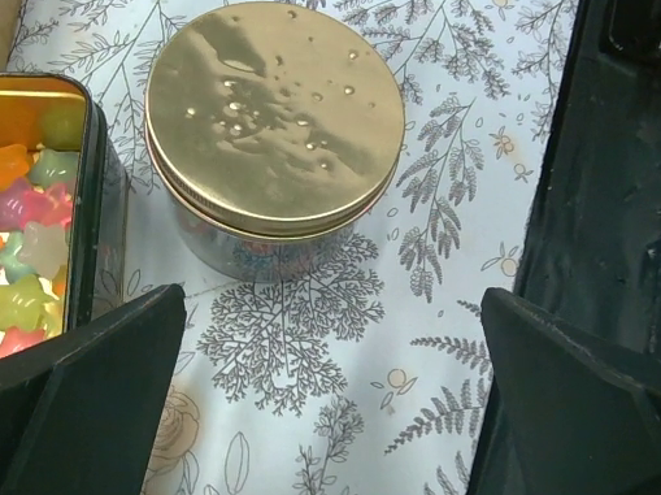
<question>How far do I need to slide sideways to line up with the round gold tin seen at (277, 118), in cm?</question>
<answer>Left by 1.8cm.</answer>
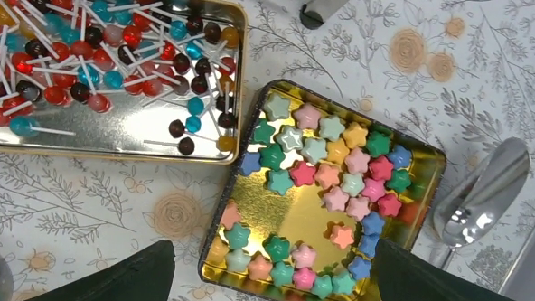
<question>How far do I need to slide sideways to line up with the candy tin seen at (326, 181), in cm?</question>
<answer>Right by 4.5cm.</answer>
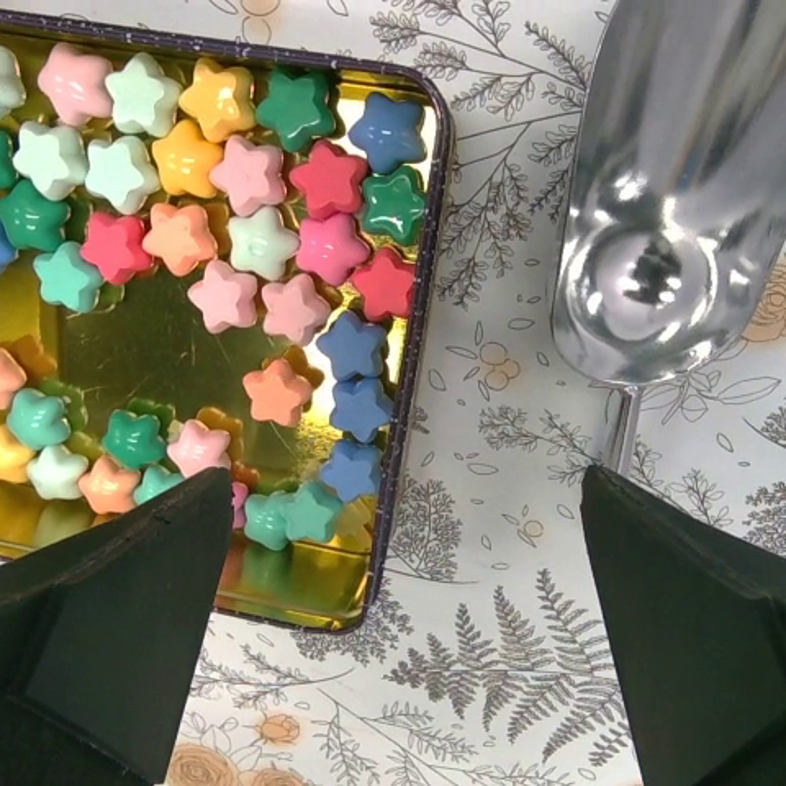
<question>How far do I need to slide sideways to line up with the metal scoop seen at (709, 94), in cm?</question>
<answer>Right by 6.8cm.</answer>
